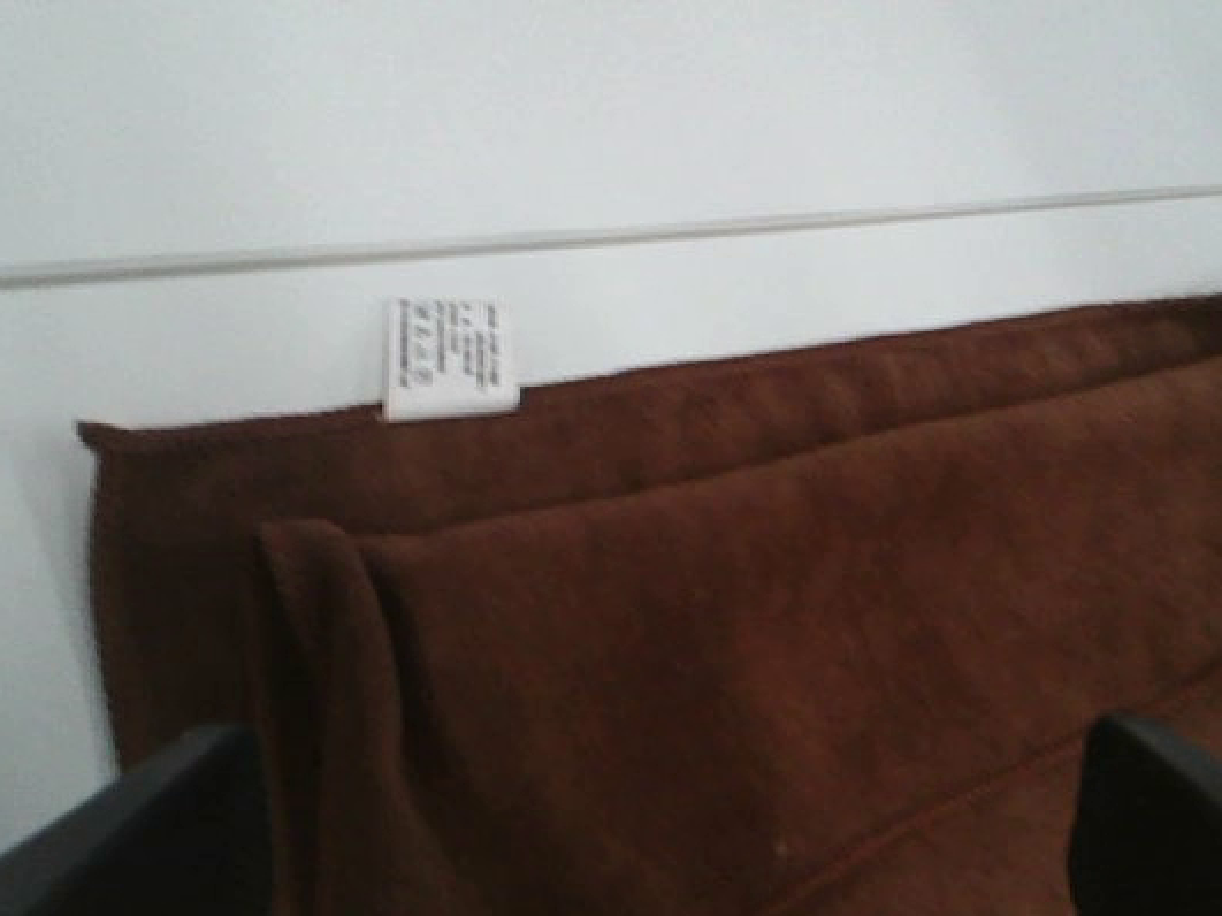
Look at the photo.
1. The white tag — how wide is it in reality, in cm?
2.6 cm
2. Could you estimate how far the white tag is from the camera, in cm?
24.2 cm
